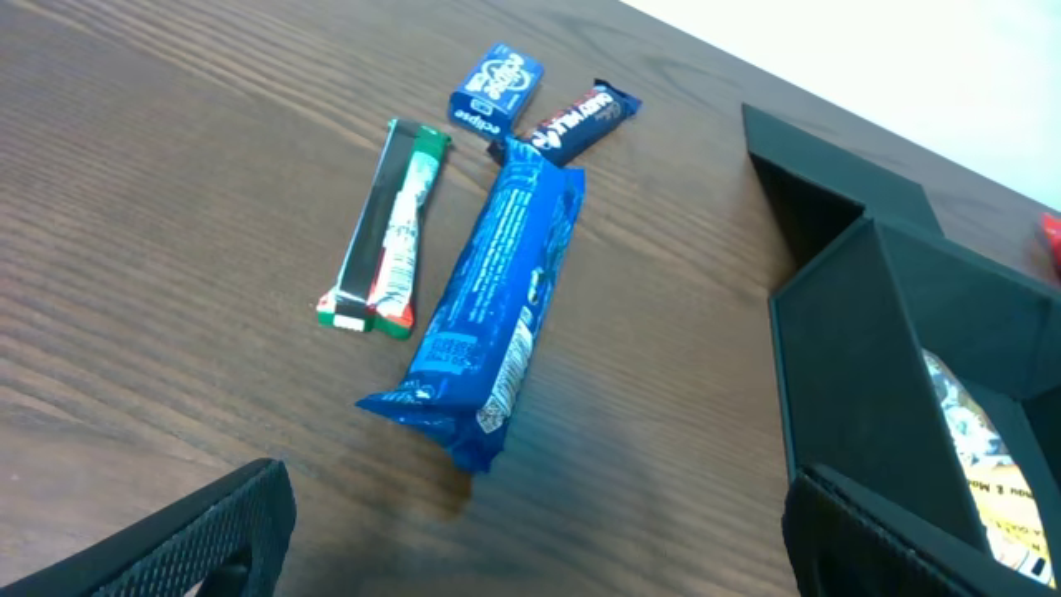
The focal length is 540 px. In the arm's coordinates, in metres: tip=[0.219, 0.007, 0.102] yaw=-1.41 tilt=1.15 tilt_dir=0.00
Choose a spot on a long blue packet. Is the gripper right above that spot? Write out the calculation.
Long blue packet: pixel (488, 307)
Where the gripper would land: below the picture
Offset right in the picture ≈ 0.006 m
Offset up in the picture ≈ 0.092 m
Picture right, in the arm's axes = (cos(yaw), sin(yaw)) = (cos(-1.41), sin(-1.41)) = (0.160, -0.987)
Picture up, in the arm's axes = (-sin(yaw), cos(yaw)) = (0.987, 0.160)
Move = offset right × picture right + offset up × picture up = 0.006 × (0.160, -0.987) + 0.092 × (0.987, 0.160) = (0.092, 0.009) m
Target = tip + move = (0.219, 0.007) + (0.092, 0.009) = (0.311, 0.016) m
Length of the move = √(0.092² + 0.009²) = 0.092 m
Lined up (within 0.02 m)? 0.092 ≥ 0.02, so no
